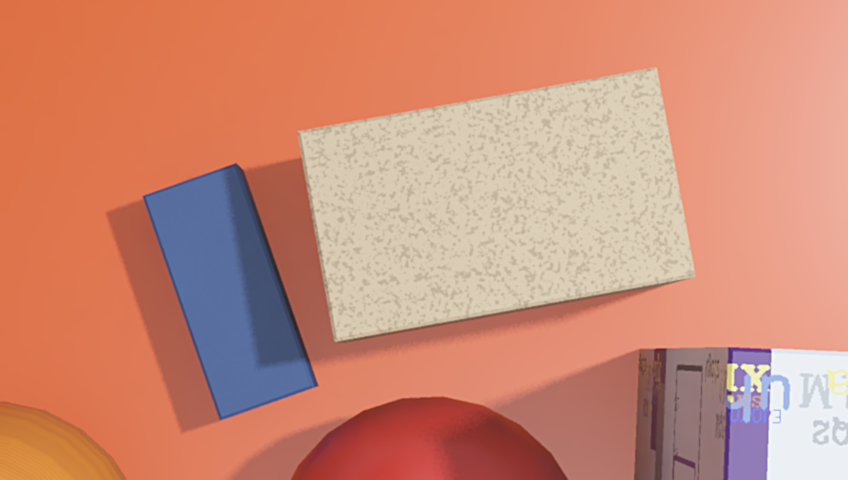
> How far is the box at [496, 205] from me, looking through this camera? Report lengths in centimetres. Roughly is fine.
About 49 cm from the camera.
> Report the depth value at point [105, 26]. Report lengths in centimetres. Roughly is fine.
That's 55 cm.
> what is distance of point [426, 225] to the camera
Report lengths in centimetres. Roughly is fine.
Approximately 49 cm.
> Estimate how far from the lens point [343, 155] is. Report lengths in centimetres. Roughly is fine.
It's 49 cm away.
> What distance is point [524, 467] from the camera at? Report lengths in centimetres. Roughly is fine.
That's 48 cm.
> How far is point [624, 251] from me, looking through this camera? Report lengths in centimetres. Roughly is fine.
I'd say 49 cm.
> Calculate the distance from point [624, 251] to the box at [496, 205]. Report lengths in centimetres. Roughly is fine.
It's about 3 cm.
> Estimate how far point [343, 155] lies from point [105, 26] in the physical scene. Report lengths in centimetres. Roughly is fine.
It comes to 10 cm.
